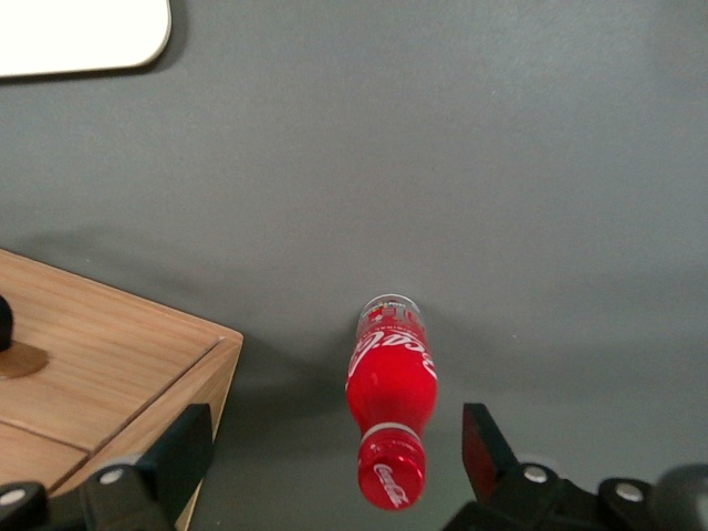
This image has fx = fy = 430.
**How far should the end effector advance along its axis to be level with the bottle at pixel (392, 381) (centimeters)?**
6.4 centimeters

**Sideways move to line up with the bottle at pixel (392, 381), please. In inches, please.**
1.0 inches right

